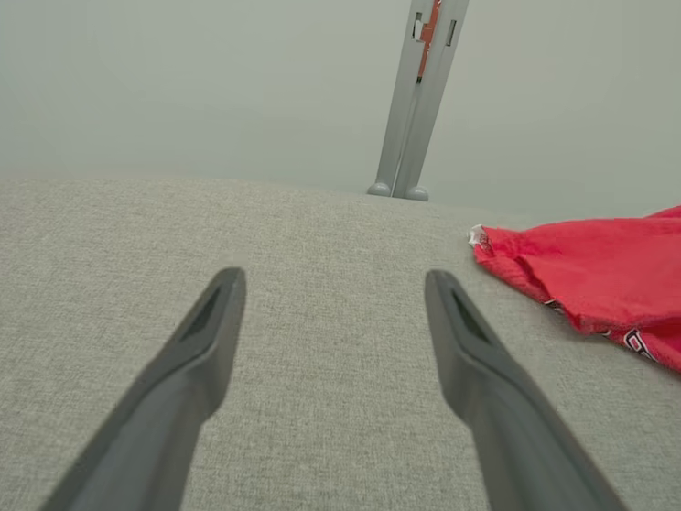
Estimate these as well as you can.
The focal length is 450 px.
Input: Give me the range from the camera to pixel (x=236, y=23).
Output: about 63.0 centimeters
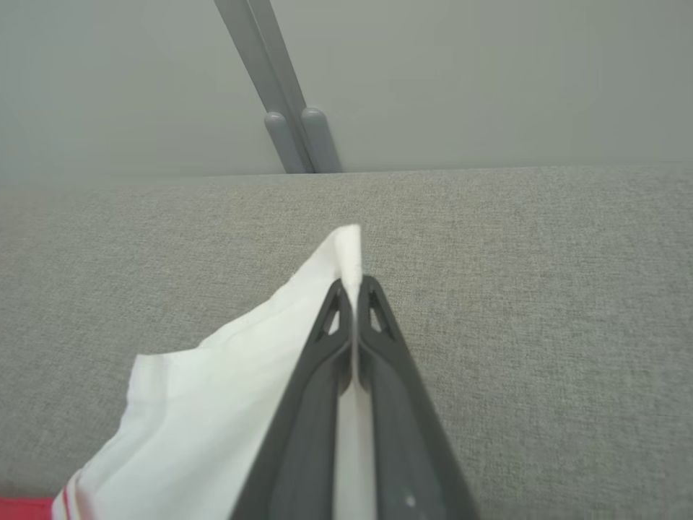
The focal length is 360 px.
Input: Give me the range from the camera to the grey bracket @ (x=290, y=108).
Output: about 58.3 centimeters
